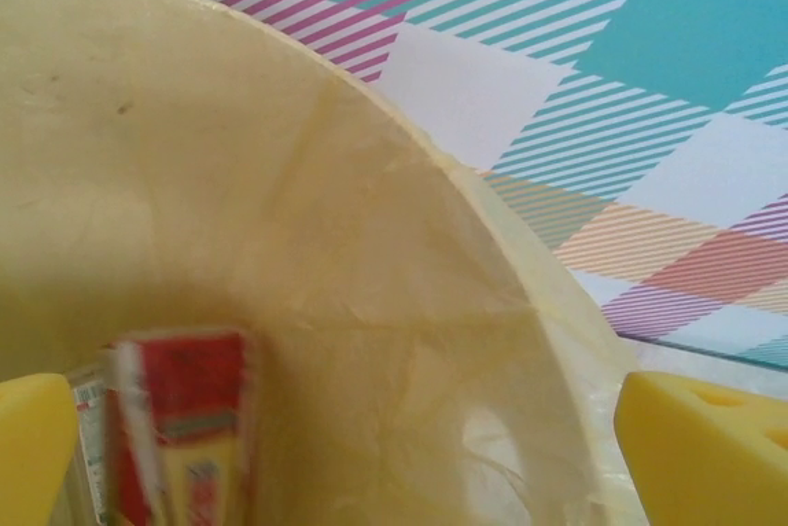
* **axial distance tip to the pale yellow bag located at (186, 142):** 11.6 cm.
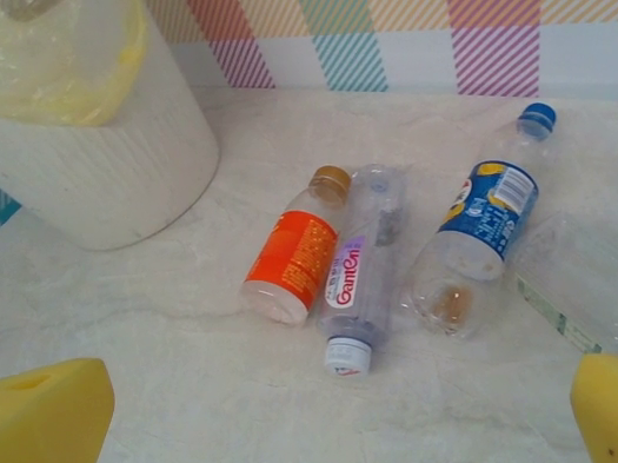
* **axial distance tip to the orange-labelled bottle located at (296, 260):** 24.1 cm.
